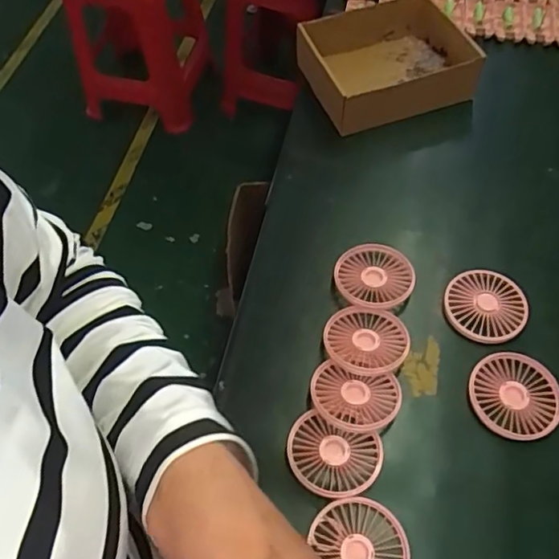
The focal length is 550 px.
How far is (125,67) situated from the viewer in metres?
1.57

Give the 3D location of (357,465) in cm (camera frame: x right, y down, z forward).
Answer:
(7.4, 17.7, 52.5)

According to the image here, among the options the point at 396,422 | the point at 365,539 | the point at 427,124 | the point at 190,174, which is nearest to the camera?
the point at 365,539

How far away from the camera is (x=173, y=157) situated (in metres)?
1.70

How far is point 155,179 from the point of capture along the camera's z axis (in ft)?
5.47

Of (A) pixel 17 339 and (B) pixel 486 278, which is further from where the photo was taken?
(B) pixel 486 278

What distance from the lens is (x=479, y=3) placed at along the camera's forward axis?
91.9cm

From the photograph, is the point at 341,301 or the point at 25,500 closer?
the point at 25,500

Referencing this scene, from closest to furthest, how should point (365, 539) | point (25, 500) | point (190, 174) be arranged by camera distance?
1. point (25, 500)
2. point (365, 539)
3. point (190, 174)

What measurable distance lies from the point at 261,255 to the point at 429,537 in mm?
346

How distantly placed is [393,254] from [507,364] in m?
0.17

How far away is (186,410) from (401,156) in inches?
23.65

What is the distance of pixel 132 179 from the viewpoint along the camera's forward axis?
5.509 feet

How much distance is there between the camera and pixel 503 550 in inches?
19.49

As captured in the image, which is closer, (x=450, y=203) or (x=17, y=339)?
(x=17, y=339)

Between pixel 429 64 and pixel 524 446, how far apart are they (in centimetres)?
58.4

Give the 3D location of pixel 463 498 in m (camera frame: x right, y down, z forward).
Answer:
(0.173, 0.206, 0.519)

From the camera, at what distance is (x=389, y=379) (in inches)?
22.22

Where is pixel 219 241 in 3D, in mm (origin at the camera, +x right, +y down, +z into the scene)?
(-166, -106, 1529)

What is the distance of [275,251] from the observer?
0.67 meters

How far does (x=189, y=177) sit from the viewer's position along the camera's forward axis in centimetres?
168.7

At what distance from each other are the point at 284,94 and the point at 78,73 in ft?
2.00

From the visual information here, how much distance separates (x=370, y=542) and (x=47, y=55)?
160.8 centimetres
